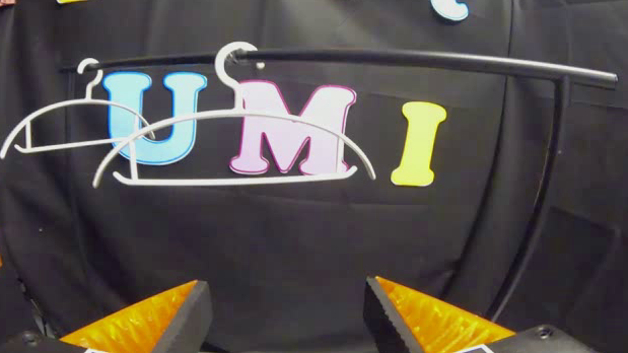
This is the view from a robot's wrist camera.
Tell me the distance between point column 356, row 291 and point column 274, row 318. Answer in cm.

32.0 cm

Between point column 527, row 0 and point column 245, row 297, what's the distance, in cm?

161.8 cm

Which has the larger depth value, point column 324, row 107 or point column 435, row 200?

point column 435, row 200

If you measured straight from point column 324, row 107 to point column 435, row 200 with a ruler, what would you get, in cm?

53.4 cm

